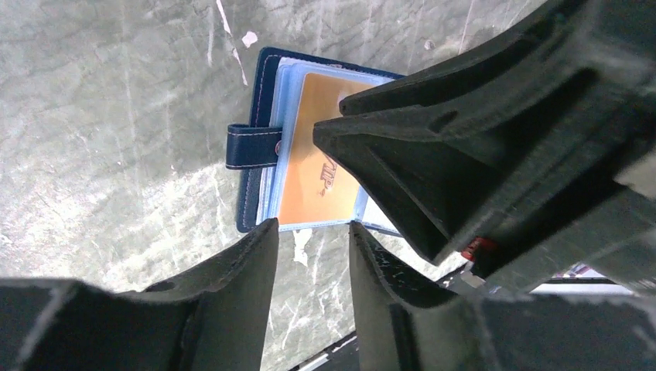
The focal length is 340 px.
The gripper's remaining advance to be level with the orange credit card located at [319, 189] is 43 millimeters.
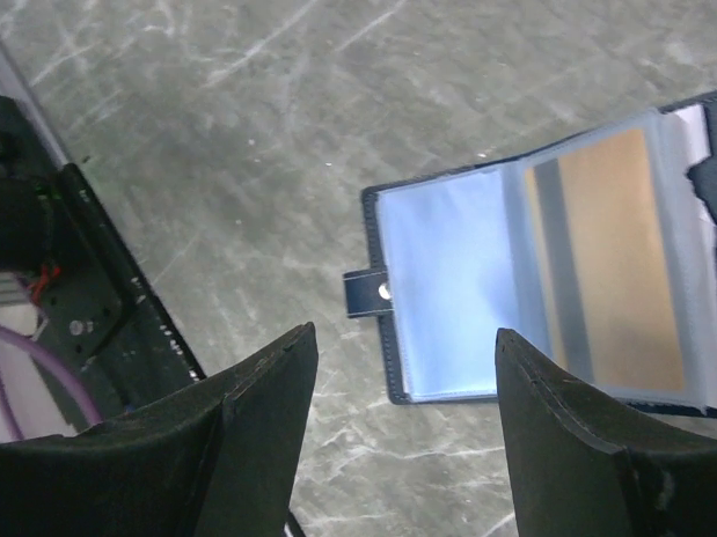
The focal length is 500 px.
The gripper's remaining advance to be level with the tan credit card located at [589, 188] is 59 millimeters.
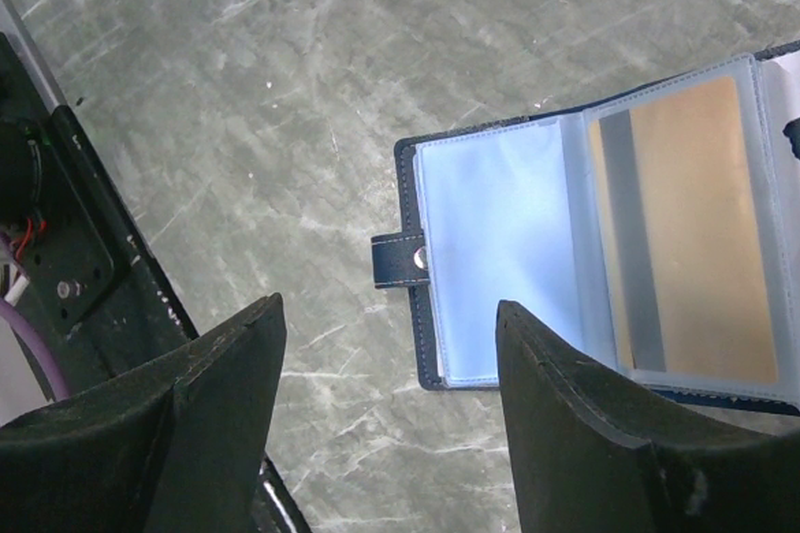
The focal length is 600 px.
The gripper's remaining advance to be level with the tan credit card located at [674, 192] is 43 millimeters.
